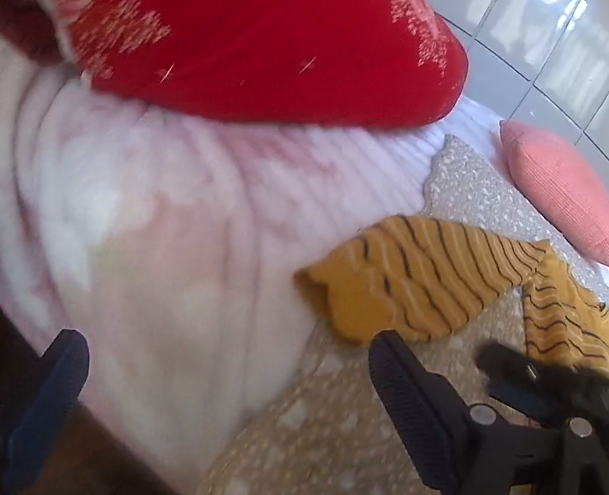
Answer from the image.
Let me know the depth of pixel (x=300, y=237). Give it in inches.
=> 11.8 inches
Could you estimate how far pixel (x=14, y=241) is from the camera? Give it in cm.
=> 24.9 centimetres
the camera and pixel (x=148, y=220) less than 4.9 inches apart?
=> no
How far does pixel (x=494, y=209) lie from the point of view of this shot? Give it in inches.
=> 22.8 inches
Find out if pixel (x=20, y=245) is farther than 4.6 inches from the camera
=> yes
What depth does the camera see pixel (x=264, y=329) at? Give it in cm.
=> 22.8 centimetres
